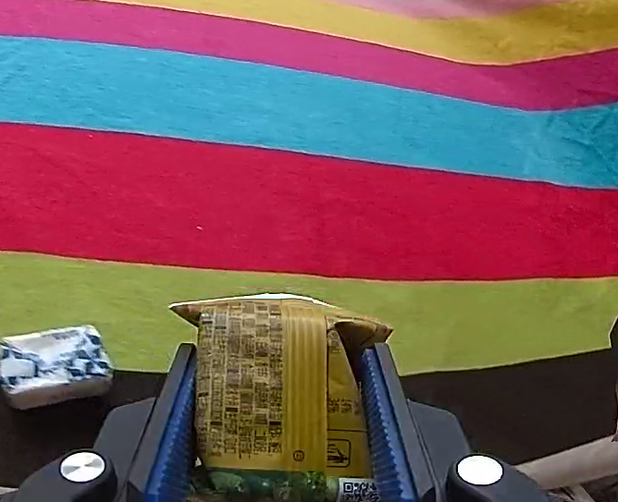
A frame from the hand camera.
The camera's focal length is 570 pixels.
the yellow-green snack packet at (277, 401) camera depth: 10.8 cm
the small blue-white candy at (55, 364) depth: 16.4 cm
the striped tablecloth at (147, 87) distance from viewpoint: 26.5 cm
